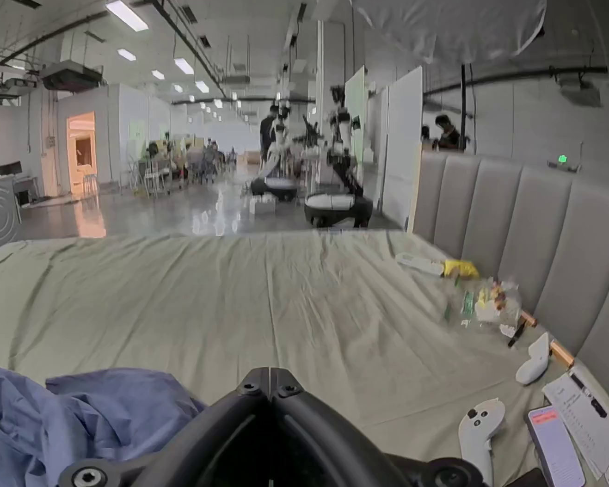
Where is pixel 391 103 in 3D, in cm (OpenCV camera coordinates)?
(113.4, -175.8, 294.5)

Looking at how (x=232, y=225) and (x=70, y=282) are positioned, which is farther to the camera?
(x=232, y=225)

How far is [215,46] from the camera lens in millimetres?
5893

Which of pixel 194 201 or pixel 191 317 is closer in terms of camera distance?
pixel 191 317

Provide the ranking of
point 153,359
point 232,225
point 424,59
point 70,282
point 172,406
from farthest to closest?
point 232,225 > point 424,59 > point 70,282 > point 153,359 > point 172,406

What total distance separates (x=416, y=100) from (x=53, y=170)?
320.97 inches

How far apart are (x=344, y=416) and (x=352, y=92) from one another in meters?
4.401

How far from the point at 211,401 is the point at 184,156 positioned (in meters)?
6.731

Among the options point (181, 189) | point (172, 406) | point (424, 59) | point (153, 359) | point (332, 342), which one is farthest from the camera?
point (181, 189)

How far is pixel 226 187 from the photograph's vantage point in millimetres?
5339

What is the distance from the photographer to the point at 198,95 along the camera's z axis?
6260 mm

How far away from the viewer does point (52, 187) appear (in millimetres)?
4682

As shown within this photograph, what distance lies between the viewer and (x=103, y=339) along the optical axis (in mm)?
341

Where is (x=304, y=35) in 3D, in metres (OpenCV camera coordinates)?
(0.190, -5.356, 5.430)

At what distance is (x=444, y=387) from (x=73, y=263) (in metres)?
0.970

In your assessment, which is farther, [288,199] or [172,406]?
[288,199]

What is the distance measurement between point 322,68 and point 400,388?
6.294 metres

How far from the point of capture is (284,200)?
12.934 feet

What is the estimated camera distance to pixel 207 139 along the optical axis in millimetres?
6294

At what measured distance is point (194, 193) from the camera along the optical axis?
4.761 m

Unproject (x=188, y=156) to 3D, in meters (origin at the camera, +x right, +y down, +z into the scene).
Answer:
(-2.800, -2.190, 5.827)

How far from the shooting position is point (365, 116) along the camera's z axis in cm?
350.0

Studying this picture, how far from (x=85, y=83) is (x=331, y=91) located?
21.661ft
